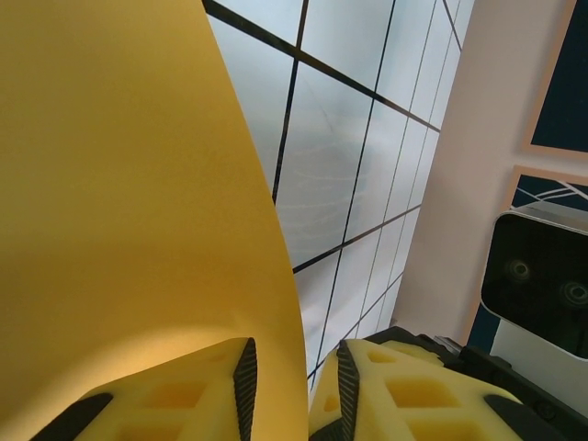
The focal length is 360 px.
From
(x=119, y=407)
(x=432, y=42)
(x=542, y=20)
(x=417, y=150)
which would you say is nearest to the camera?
(x=119, y=407)

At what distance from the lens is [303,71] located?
14.8 cm

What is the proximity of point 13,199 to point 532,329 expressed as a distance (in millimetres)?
156

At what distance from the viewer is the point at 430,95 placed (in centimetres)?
36.8

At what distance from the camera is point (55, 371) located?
0.253ft

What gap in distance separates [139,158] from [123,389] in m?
0.047

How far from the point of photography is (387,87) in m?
0.244

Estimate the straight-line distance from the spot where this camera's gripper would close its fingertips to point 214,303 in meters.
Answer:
0.030

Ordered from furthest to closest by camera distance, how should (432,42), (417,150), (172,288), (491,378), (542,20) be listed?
(542,20) > (417,150) > (432,42) > (491,378) > (172,288)

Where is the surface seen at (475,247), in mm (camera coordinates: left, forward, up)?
(-269, 532, -37)

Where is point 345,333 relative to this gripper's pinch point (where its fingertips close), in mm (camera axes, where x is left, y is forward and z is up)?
(-47, 236, -66)

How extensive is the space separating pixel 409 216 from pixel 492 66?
9.51 inches

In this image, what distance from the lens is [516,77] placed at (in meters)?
0.476

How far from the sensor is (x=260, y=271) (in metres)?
0.120

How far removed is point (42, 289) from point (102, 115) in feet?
0.120

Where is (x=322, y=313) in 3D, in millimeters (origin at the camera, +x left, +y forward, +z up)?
(-21, 255, -64)

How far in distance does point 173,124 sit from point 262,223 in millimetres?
43

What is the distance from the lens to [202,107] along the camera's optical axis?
3.53 inches

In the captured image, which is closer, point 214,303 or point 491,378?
point 214,303

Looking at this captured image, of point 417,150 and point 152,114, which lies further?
point 417,150

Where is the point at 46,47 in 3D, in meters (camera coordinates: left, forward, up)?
(0.043, 0.063, 0.031)

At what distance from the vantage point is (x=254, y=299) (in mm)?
120

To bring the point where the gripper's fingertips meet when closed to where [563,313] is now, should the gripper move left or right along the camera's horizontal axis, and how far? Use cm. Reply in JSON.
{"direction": "right", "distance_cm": 8.8}

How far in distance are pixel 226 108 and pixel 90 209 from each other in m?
0.042

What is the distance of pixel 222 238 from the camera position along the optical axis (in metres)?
0.104

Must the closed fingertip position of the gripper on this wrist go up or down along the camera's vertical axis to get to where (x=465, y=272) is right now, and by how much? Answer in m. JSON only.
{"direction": "down", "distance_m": 0.041}

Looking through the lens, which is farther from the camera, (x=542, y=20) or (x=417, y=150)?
(x=542, y=20)
